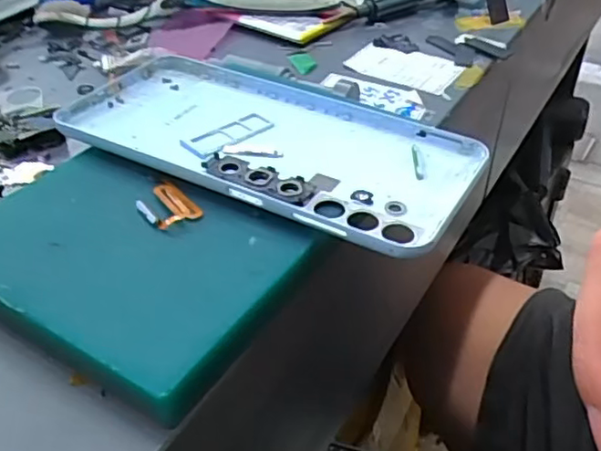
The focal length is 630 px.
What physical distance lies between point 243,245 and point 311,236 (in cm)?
2.3

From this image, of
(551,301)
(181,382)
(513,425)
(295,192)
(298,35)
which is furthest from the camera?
(551,301)

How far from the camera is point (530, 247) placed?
0.742 meters

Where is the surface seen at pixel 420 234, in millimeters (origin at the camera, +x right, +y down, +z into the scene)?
(40, 3, 210)

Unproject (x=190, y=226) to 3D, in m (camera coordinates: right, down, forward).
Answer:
(-0.038, 0.000, 0.218)

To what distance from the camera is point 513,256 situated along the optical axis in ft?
2.419

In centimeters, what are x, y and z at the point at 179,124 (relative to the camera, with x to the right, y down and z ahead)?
(-5.1, -4.3, 26.7)

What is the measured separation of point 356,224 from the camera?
0.705ft

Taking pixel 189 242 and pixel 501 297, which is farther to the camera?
pixel 501 297

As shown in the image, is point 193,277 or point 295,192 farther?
point 295,192

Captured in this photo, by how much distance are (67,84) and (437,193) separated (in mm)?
212

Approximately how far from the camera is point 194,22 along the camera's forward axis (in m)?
0.395

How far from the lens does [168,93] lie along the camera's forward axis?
0.945ft

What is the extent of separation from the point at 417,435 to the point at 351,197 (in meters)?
0.782

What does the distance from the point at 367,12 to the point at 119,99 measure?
0.179 m

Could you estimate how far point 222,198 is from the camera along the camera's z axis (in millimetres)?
227

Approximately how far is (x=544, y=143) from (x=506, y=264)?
32.2cm

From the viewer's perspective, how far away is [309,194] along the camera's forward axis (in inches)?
8.86

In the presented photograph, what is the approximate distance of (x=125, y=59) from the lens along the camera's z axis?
0.346 meters

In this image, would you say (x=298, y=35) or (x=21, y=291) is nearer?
(x=21, y=291)

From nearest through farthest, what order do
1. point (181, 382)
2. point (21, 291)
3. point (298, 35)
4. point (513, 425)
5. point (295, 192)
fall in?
point (181, 382), point (21, 291), point (295, 192), point (298, 35), point (513, 425)

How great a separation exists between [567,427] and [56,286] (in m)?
0.405

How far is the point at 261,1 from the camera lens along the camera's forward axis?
385 mm
